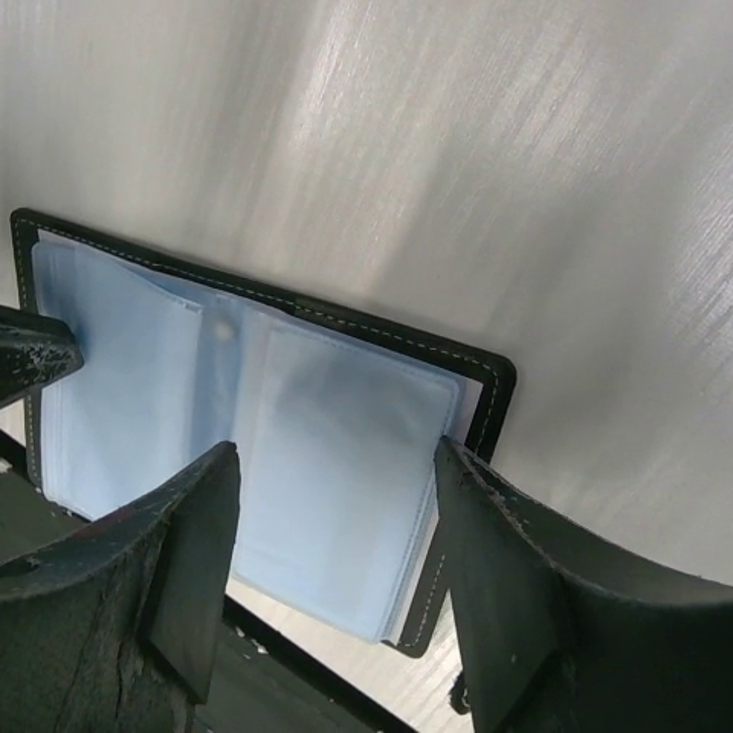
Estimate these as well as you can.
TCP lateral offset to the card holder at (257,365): 0.9 in left
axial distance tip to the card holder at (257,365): 1.0 in
